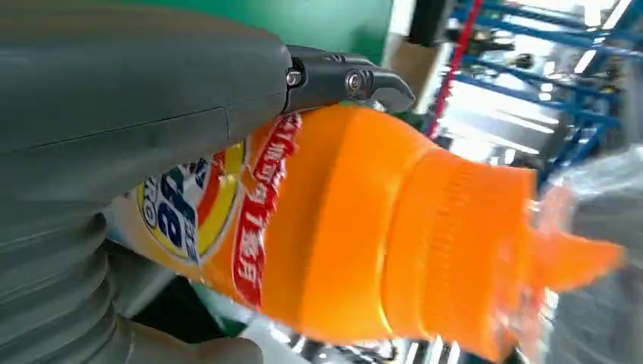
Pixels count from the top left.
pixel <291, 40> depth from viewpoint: 0.523 meters
